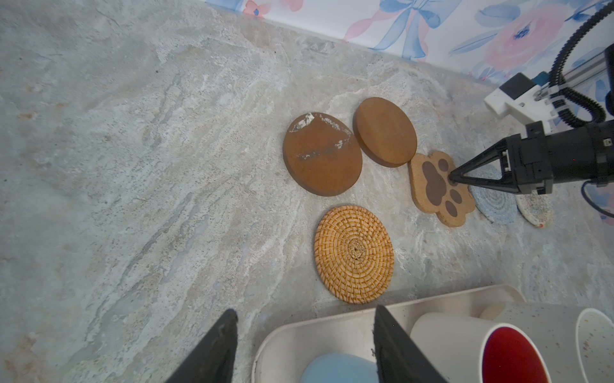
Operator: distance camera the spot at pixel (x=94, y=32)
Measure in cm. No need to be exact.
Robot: Looks like 24 cm.
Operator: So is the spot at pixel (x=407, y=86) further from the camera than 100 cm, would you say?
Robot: no
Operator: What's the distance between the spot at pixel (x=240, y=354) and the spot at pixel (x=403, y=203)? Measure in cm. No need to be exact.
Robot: 26 cm or so.
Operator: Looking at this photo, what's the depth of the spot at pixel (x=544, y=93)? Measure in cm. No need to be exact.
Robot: That's 27 cm.
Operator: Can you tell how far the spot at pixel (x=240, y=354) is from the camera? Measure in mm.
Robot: Depth: 194 mm.
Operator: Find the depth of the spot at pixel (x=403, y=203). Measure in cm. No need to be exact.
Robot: Close to 31 cm.
